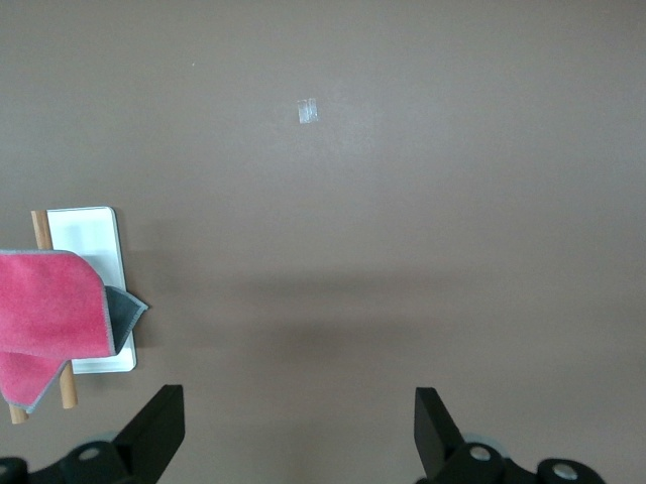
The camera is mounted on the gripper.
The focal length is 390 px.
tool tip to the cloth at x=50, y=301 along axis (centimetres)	27.7
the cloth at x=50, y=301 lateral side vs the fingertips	left
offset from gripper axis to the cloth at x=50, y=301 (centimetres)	30.5 to the left and 2.6 down
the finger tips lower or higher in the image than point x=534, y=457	higher
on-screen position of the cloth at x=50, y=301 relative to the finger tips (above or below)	above
